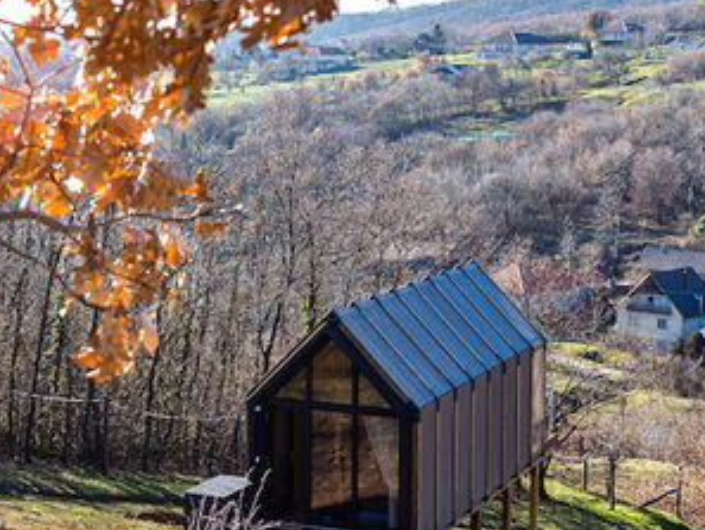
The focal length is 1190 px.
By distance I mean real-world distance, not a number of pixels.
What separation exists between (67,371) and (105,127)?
24377mm

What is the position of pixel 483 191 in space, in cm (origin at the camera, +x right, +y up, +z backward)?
(684, 395, -6574)

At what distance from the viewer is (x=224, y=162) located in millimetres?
30810

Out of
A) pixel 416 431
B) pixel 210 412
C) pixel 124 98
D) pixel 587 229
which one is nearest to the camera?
pixel 124 98

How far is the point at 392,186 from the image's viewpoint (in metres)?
31.5

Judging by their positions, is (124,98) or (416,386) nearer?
(124,98)

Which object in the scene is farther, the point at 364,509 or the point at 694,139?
the point at 694,139

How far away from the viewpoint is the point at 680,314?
2406 inches

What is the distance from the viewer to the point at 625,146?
253 feet

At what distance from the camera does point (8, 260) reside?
1004 inches

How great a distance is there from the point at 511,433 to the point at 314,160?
51.2 feet

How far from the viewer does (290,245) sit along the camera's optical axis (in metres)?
27.6

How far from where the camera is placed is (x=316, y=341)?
44.4ft

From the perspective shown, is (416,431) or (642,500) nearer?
(416,431)

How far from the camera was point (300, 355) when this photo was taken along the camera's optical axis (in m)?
13.7

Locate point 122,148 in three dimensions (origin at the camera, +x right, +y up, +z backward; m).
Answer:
(-0.40, 0.20, -2.04)

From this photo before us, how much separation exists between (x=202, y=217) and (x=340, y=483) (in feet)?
39.9

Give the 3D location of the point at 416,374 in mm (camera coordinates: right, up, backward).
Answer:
(707, -1251, -13870)

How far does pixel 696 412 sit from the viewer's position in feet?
140

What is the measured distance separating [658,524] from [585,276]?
1277 inches

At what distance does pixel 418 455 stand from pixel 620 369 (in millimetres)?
36604

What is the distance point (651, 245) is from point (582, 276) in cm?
1360

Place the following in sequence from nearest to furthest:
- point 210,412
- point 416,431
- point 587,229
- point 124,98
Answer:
point 124,98, point 416,431, point 210,412, point 587,229
